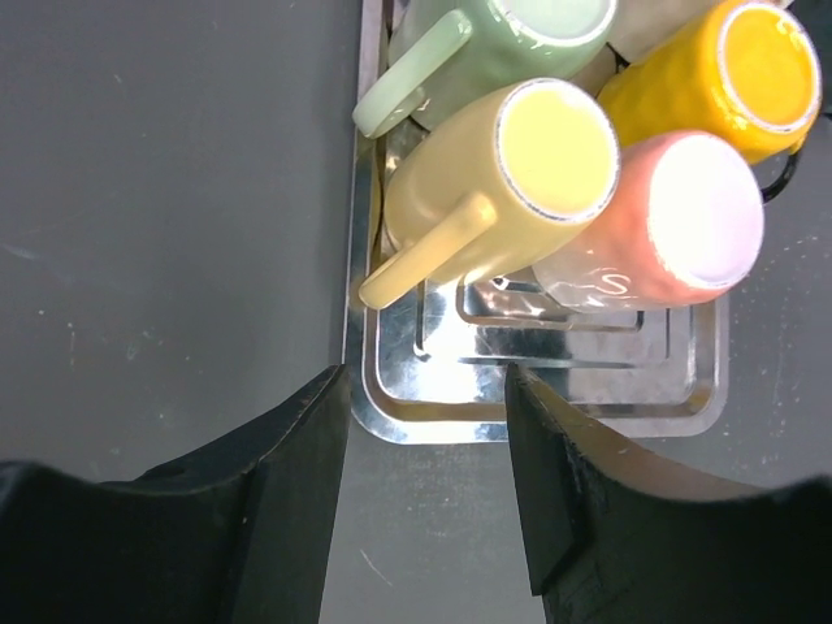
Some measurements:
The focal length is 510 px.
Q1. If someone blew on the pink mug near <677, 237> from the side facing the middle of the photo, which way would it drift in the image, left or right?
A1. Right.

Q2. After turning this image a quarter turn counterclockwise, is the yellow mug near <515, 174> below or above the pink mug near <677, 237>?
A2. Below.

